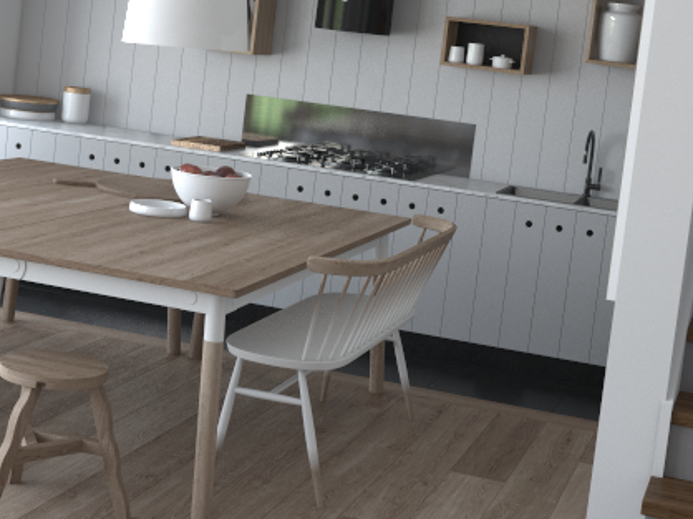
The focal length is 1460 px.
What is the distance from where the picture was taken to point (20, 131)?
26.8 feet

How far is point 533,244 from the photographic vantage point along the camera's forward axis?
740cm

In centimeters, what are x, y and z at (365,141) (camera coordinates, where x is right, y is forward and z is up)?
(11, 817, 66)

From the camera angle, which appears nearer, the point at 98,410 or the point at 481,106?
the point at 98,410

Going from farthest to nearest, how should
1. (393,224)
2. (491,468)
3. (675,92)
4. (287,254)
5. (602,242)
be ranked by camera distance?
1. (602,242)
2. (393,224)
3. (491,468)
4. (287,254)
5. (675,92)

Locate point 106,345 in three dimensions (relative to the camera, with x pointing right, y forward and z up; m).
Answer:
(-1.06, 6.51, -0.38)

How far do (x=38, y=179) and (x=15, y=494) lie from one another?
1823mm

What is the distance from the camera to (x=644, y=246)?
417 cm

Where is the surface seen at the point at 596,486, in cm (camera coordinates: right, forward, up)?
(72, 430, -65)

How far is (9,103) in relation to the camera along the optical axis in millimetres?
8385

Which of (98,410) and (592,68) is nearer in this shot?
(98,410)

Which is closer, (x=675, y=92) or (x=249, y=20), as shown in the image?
(x=675, y=92)

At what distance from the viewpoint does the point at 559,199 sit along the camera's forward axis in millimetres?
7787

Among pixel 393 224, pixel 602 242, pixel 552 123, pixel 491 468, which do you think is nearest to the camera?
pixel 491 468

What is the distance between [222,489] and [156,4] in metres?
1.65

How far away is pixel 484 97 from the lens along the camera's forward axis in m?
7.95

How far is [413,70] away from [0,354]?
2980mm

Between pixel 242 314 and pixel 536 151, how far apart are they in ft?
5.92

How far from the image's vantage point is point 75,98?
27.7ft

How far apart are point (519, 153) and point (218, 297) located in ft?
12.7

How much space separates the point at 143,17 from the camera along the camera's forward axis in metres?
5.02

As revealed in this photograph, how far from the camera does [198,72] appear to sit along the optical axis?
27.6ft

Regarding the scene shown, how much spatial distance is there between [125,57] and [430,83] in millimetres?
1849
